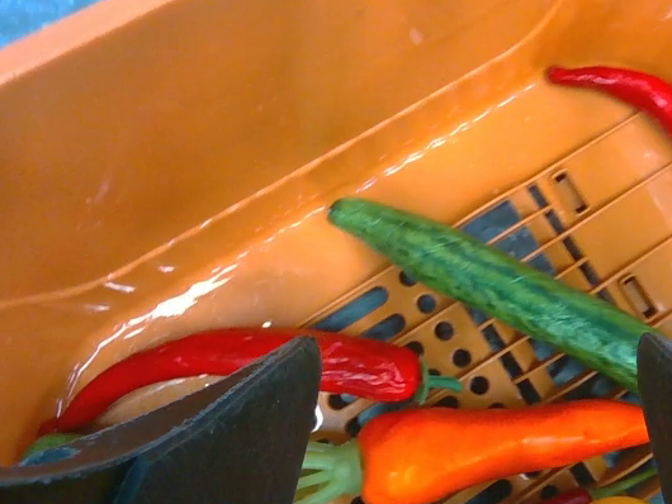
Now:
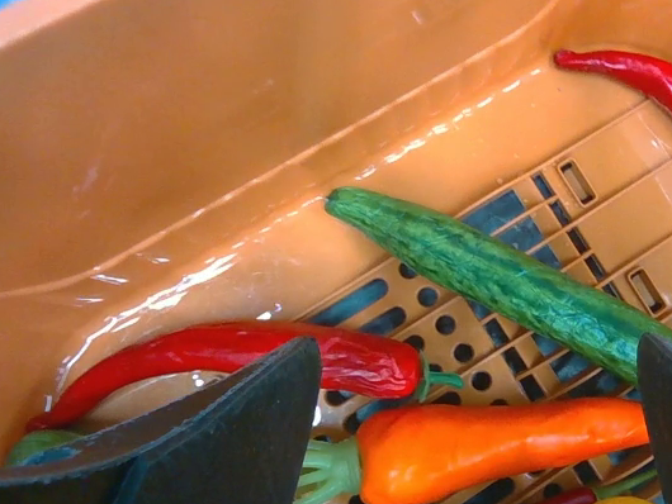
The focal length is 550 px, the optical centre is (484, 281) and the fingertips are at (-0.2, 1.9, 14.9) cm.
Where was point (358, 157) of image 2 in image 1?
[359, 170]
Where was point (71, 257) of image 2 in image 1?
[80, 266]
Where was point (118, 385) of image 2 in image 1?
[127, 390]
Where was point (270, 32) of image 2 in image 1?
[274, 52]
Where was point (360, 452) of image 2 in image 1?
[361, 454]
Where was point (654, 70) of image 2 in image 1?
[643, 84]
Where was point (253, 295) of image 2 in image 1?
[258, 302]
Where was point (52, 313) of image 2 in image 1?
[62, 320]
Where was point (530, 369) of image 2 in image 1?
[526, 373]
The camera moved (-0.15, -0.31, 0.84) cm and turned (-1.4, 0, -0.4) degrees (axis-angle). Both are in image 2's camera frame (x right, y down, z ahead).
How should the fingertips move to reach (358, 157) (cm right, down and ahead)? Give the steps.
In image 1: (359, 170)
Lens distortion: small
Without the rotation = (359, 170) rotated by (1.4, 0, 0.4) degrees = (359, 155)
Disparity in y = 155 - 157 = -2 px, too small to triangulate
Depth by eye ~ 25.0 cm
Right of the camera = (x - centre x) * depth / focal length = (358 - 484) * 25.0 / 550 = -5.7 cm
Down from the camera = (y - centre y) * depth / focal length = (157 - 281) * 25.0 / 550 = -5.6 cm
Offset = (right, down, depth) - fingertips = (-5.7, -5.6, 25.0) - (-0.2, 1.9, 14.9) = (-5.5, -7.5, 10.1) cm
Between the fingers? no
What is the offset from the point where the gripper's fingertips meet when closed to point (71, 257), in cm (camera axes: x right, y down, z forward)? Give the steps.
In image 1: (80, 266)
Lens distortion: small
Without the rotation = (80, 266) rotated by (1.4, 0, 0.4) degrees = (80, 250)
Disparity in x = 80 - 71 = 9 px, too small to triangulate
Depth by eye ~ 19.0 cm
Right of the camera = (x - centre x) * depth / focal length = (71 - 484) * 19.0 / 550 = -14.3 cm
Down from the camera = (y - centre y) * depth / focal length = (257 - 281) * 19.0 / 550 = -0.8 cm
Offset = (right, down, depth) - fingertips = (-14.3, -0.8, 19.0) - (-0.2, 1.9, 14.9) = (-14.1, -2.7, 4.1) cm
Between the fingers? no
